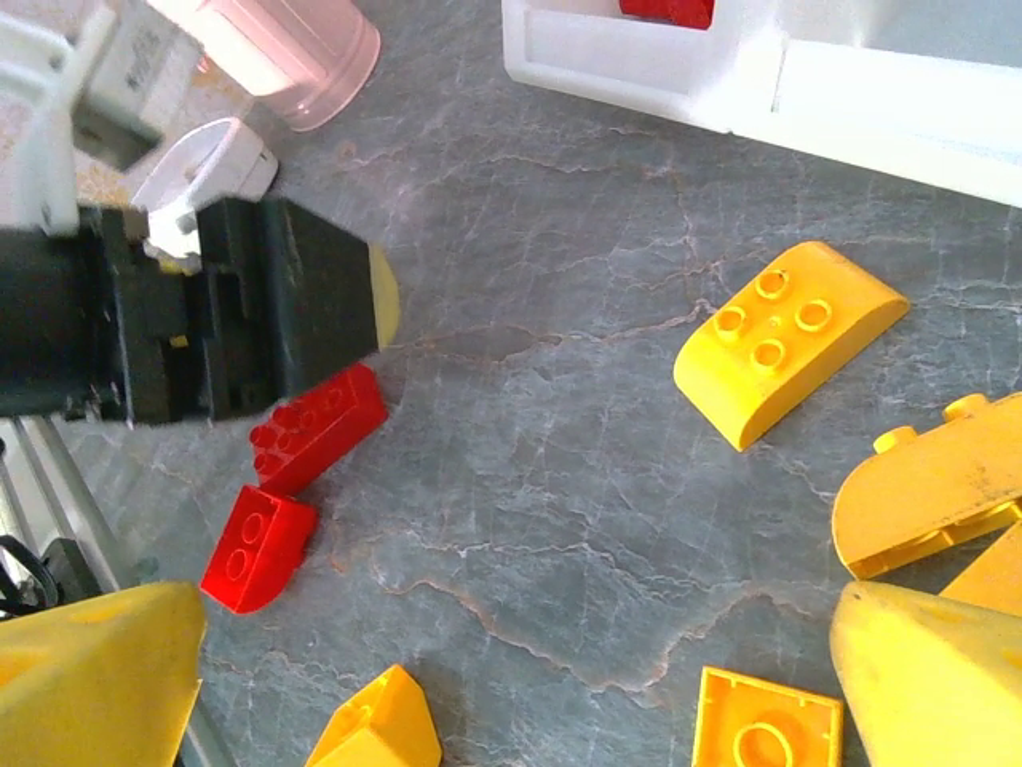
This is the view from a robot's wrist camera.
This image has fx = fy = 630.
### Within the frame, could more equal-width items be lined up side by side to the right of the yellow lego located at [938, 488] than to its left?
no

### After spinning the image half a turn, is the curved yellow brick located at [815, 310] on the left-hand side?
yes

